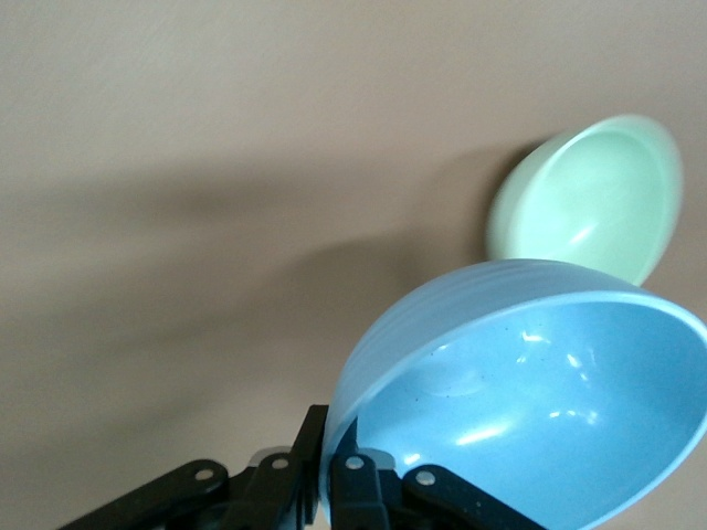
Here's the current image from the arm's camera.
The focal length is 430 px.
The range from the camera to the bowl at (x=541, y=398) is 6.8 inches.
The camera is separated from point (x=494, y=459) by 6.8 inches.
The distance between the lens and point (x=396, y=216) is 11.2 inches.
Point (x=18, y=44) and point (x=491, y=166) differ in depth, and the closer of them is point (x=18, y=44).
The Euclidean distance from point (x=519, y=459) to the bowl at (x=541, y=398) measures 1.0 inches.
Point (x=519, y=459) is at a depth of 6.7 inches.
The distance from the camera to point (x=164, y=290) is 9.7 inches.
